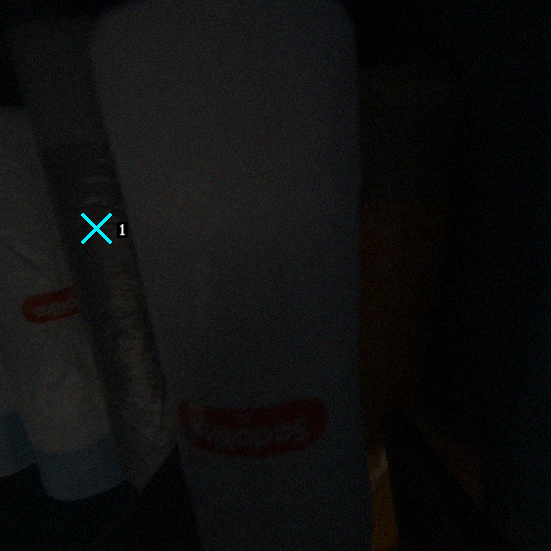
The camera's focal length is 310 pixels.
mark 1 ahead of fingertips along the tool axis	30 mm.
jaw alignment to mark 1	Left 66 mm; up 53 mm.
